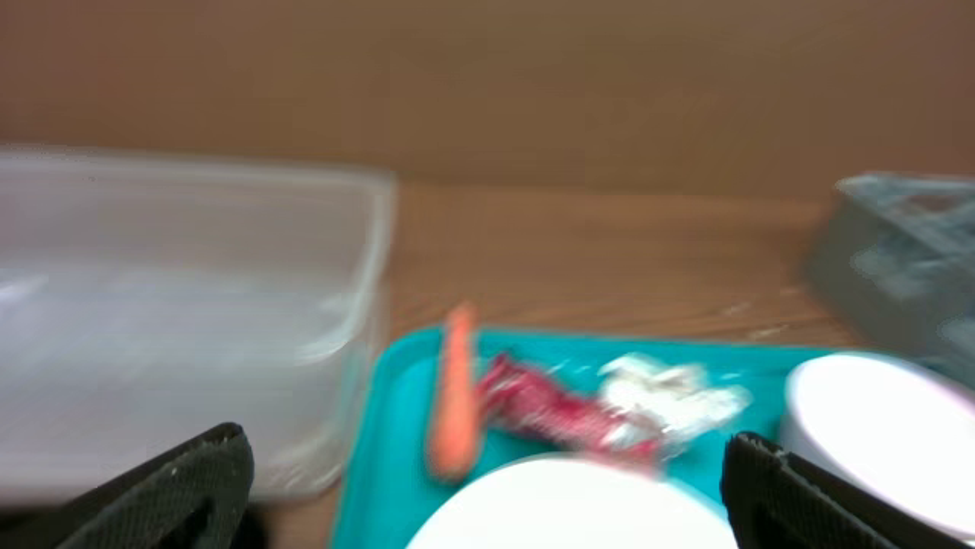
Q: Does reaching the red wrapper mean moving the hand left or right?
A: right
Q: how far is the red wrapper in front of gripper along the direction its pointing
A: 15.9 centimetres
